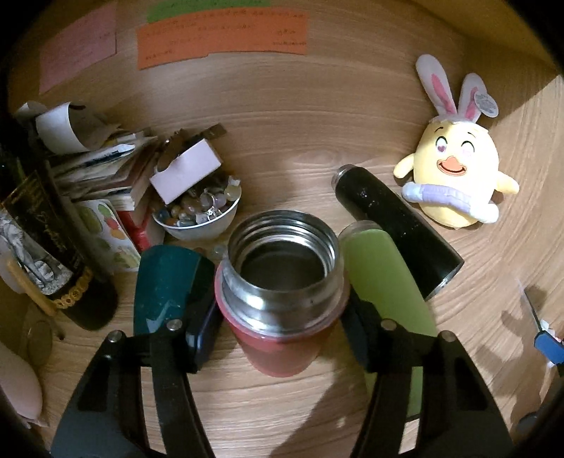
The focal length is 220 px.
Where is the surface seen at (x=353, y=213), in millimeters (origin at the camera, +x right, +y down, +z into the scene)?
(95, -21, 278)

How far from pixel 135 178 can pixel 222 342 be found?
0.556 feet

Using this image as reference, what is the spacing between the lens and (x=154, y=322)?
119mm

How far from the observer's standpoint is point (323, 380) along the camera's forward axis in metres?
0.145

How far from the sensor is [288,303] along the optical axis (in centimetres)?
7.2

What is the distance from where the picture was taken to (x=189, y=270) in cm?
14.6

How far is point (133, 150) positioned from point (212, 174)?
0.108 meters

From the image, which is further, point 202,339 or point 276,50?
point 276,50

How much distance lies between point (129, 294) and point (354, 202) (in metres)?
0.296

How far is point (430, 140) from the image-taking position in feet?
0.857

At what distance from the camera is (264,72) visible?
213mm

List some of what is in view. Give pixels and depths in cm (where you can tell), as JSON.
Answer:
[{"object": "green cup", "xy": [384, 282], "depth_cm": 15.0}, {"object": "wine bottle", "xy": [52, 246]}, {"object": "teal cup", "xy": [169, 282], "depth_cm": 13.4}, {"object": "yellow plush chick", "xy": [455, 179], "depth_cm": 22.7}, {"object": "red cup", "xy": [278, 341], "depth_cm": 7.5}, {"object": "black cup", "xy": [394, 225], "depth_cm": 21.1}]

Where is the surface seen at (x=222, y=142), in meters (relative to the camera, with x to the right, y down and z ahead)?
(-0.079, -0.114, 0.262)

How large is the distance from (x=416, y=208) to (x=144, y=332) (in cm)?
40.3

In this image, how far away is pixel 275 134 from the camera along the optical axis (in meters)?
0.273

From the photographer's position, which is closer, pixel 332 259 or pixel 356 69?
pixel 332 259

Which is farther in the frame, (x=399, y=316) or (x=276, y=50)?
(x=276, y=50)

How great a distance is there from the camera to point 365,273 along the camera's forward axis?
0.164m
